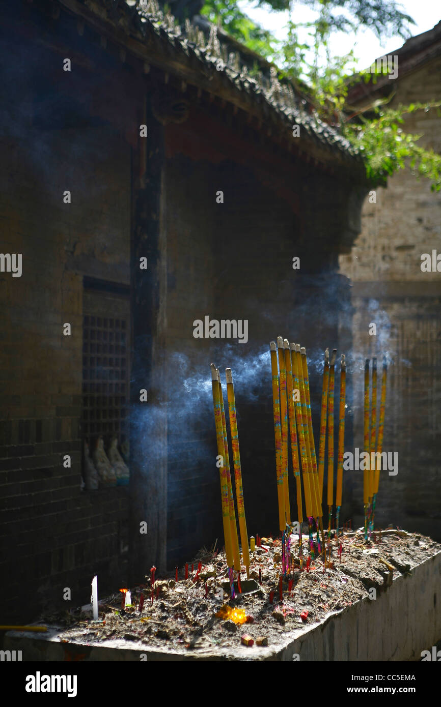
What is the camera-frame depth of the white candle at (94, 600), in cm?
455.1
